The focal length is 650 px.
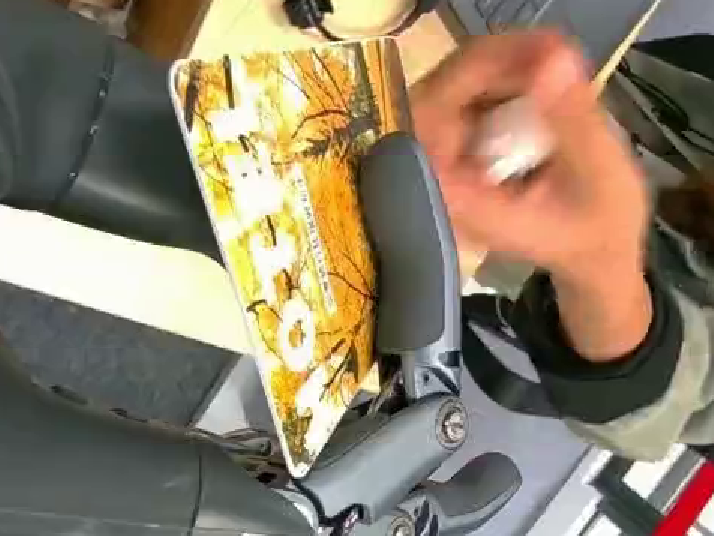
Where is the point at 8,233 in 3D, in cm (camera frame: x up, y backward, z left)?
(1.7, -35.0, 18.0)

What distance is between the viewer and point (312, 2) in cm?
36.9

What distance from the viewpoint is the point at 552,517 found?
3263 millimetres

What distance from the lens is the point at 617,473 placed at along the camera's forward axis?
344.5 centimetres

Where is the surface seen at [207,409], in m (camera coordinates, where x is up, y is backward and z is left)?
(-0.323, -1.492, 0.337)

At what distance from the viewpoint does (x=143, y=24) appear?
0.243 meters

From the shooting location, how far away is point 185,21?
0.728 feet

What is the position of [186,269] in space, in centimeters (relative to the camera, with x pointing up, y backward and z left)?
(-0.2, -42.3, 10.7)

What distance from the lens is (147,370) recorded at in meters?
1.403

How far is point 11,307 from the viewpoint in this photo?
1.179m

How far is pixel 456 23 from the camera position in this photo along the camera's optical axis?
1.489 feet

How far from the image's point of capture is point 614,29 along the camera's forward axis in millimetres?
544
